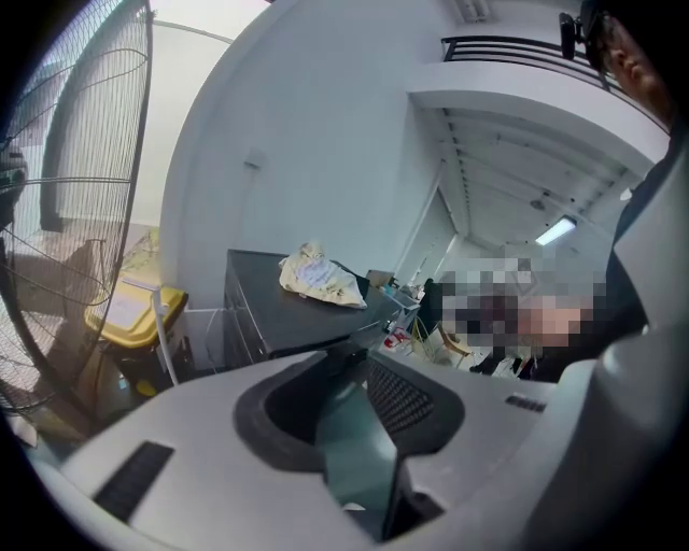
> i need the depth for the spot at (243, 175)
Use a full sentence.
The distance from the camera to the spot at (243, 175) is 63.5 cm.
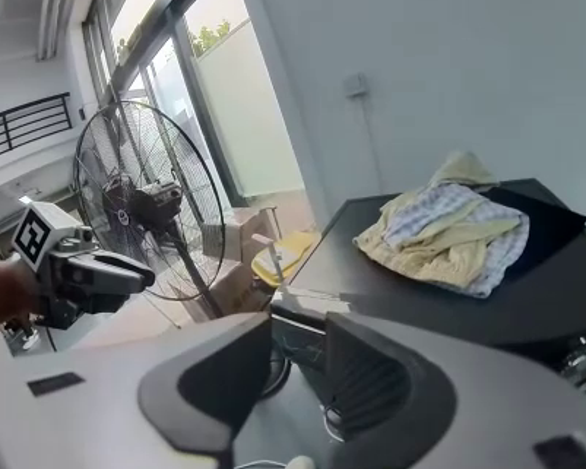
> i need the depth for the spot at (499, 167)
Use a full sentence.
The distance from the camera to the spot at (499, 167) is 60.5 cm.
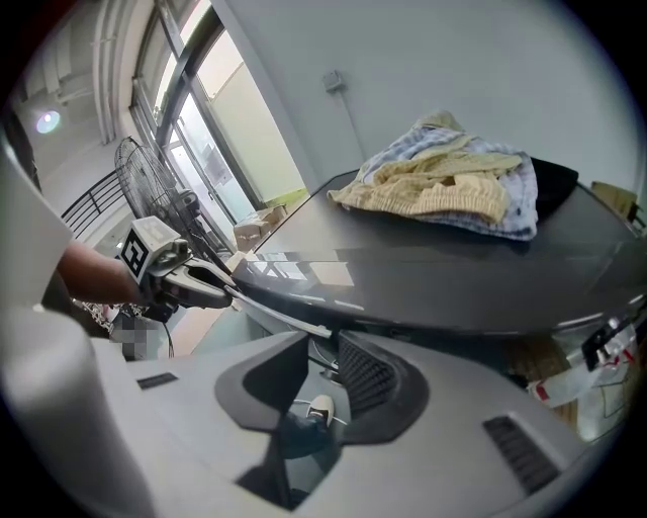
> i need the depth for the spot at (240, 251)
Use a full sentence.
The distance from the camera to the spot at (240, 251) is 146.5 cm.
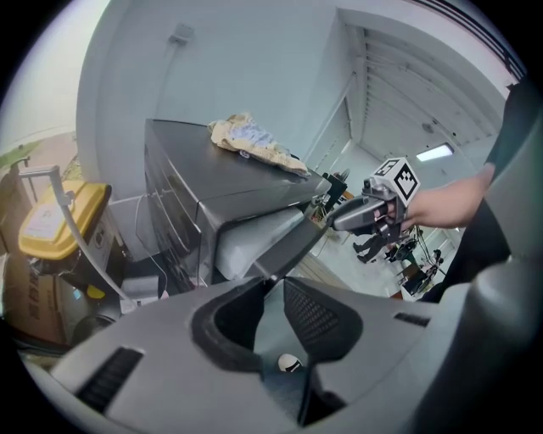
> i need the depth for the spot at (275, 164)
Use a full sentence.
The distance from the camera to the spot at (275, 164) is 30.0 cm.
